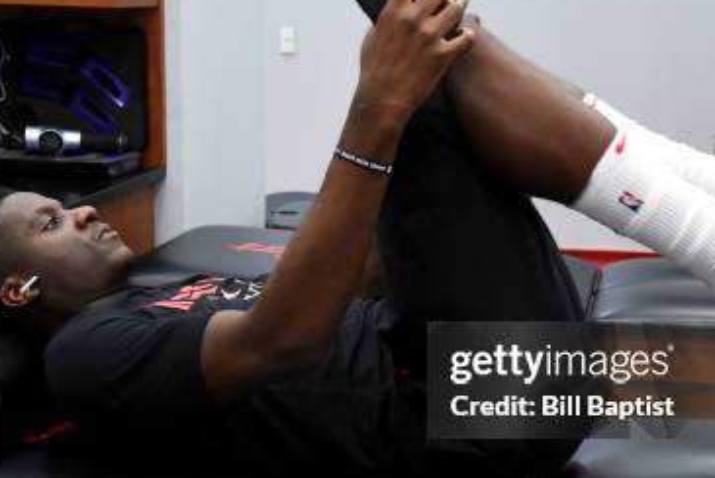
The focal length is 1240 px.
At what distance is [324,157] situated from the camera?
17.7 feet

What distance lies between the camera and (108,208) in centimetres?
267

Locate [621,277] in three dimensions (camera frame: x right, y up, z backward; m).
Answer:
(0.55, -0.08, -2.61)

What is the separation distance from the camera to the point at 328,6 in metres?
5.28

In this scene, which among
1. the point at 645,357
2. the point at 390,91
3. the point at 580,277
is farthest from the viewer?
the point at 580,277

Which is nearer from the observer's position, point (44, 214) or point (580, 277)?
point (44, 214)

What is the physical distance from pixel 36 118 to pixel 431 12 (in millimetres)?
1730

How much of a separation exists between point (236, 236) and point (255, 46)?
63cm

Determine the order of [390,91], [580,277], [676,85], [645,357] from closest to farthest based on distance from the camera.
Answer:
[390,91] → [645,357] → [580,277] → [676,85]

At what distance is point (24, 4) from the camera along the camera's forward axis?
9.25 feet

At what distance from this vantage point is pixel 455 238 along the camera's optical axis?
57.5 inches

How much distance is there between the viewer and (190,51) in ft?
9.52

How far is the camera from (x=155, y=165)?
2937 mm

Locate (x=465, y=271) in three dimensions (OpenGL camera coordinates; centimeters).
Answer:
(13, -4, -146)

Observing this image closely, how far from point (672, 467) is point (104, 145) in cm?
163

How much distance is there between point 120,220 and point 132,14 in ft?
1.60

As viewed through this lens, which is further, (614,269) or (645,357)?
(614,269)

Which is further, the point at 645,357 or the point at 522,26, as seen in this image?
the point at 522,26

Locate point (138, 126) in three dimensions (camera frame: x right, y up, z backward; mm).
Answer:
(-512, 263, -2886)

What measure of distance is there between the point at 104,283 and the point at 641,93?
380 centimetres

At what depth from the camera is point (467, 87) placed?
4.69ft

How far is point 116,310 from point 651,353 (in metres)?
0.71

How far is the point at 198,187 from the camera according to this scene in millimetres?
3043
